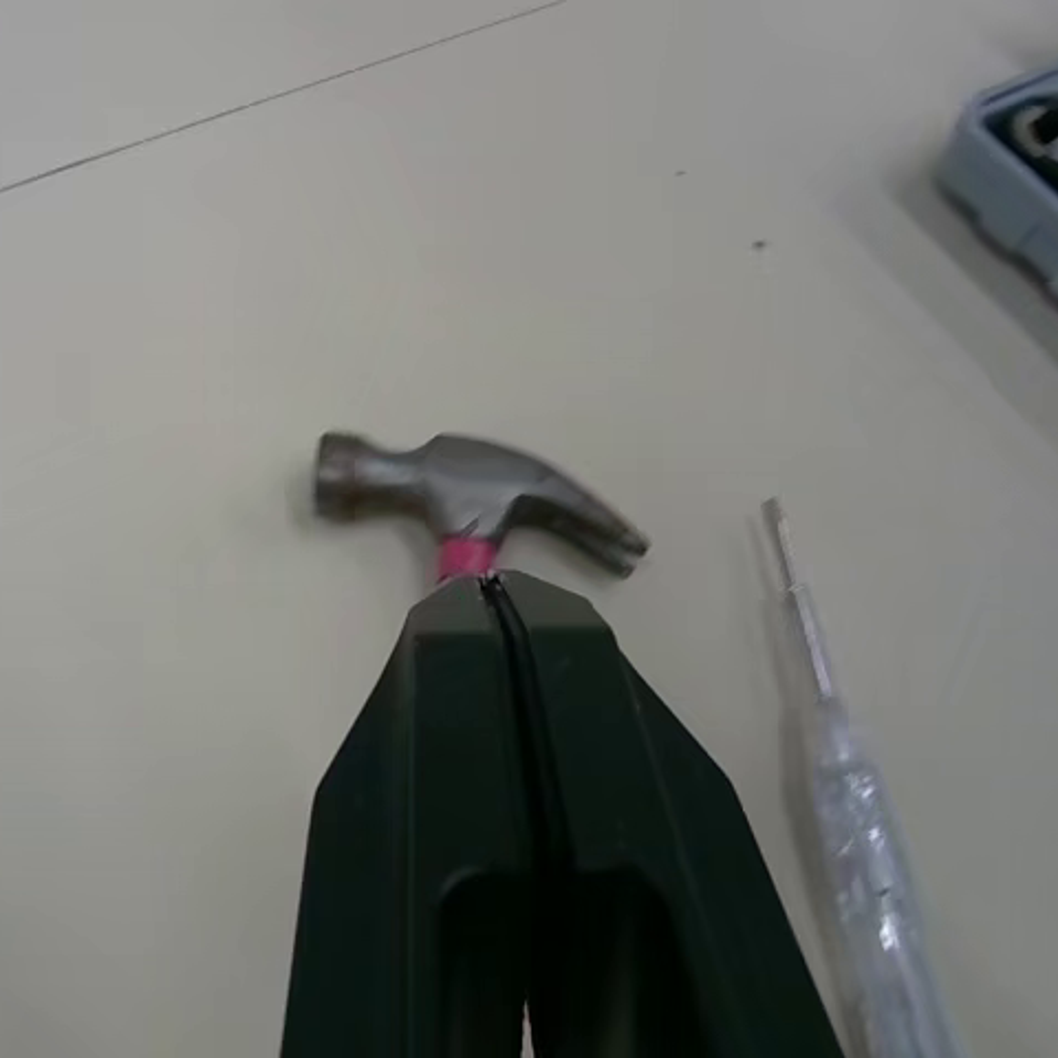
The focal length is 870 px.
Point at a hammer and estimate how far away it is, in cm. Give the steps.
Position in the image: (466, 486)
Opposite edges: (315, 505), (610, 511)
Size in pixels = √((610 − 315)² + (511 − 505)²) = 295 px
Real size ≈ 6.4 cm
Distance from the camera = focal length × real size / size in pixels = 870 × 6.4 / 295 = 18.9 cm
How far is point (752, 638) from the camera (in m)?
0.180
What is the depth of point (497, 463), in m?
0.185
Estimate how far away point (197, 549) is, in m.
0.192
